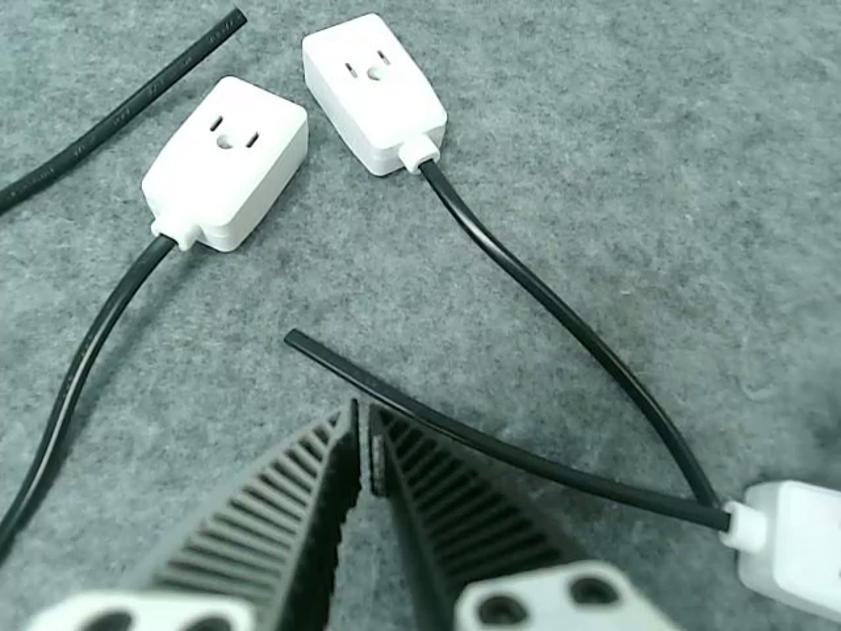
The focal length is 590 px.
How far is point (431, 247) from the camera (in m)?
0.18
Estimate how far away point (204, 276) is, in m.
0.17
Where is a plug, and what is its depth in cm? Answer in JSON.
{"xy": [234, 154], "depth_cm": 16.6}
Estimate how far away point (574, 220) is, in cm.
19.5
